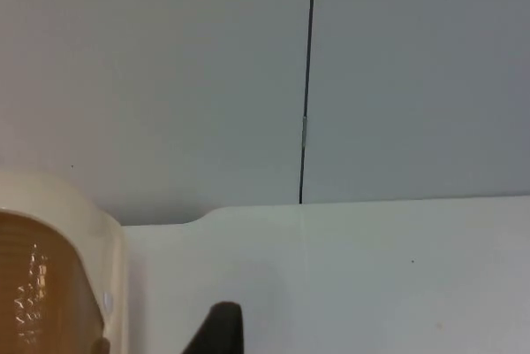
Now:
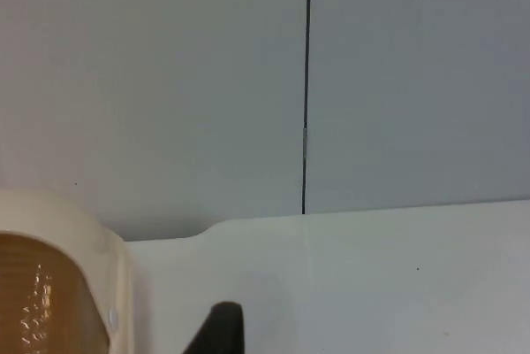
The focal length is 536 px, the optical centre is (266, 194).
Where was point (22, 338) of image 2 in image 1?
[16, 317]
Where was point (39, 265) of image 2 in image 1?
[35, 245]
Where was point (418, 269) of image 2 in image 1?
[413, 262]
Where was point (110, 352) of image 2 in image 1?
[104, 335]
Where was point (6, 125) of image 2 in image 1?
[4, 104]
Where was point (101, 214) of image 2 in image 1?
[97, 198]
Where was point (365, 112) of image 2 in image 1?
[366, 103]
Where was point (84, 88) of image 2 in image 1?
[83, 70]
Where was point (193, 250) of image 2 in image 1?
[189, 236]
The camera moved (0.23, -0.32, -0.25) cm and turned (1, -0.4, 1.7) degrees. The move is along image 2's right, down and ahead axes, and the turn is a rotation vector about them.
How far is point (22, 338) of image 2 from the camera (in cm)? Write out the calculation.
Match in image 1: (16, 317)
Lens distortion: small
Without the rotation = (16, 317) rotated by (-1, 0.4, -1.7) degrees = (23, 334)
Shift in y = 334 - 338 = -4 px, too small to triangulate
Estimated depth ~ 35.7 cm
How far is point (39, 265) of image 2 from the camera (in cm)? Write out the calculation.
Match in image 1: (35, 245)
Lens distortion: small
Without the rotation = (35, 245) rotated by (-1, 0.4, -1.7) degrees = (41, 261)
Shift in y = 261 - 265 = -4 px, too small to triangulate
Estimated depth ~ 37.0 cm
